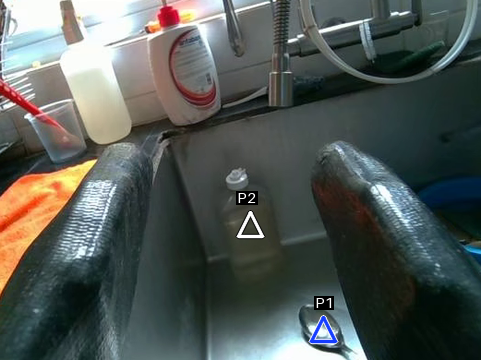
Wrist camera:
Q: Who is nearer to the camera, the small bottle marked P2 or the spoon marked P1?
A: the spoon
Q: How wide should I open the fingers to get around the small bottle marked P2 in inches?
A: 3.0 inches
